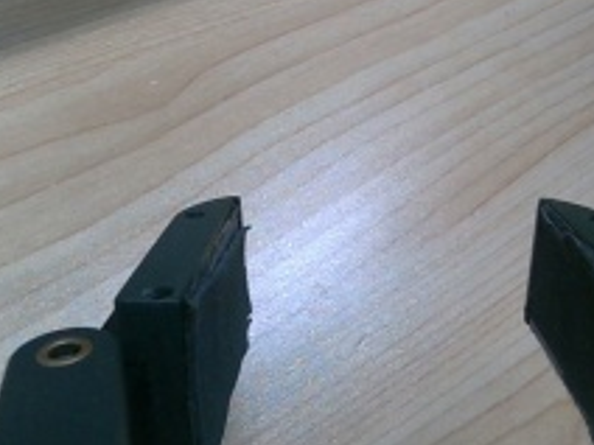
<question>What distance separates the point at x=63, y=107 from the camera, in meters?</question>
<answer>It's roughly 0.160 m from the lens.</answer>
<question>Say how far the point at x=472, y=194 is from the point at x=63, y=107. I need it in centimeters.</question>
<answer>My estimate is 10.9 cm.</answer>
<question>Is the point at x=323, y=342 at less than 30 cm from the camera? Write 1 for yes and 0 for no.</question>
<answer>1</answer>
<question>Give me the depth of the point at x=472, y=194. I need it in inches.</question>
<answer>6.5 in, roughly.</answer>
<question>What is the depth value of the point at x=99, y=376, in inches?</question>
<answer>About 2.8 in.</answer>
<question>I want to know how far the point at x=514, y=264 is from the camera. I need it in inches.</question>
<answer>6.2 in, roughly.</answer>
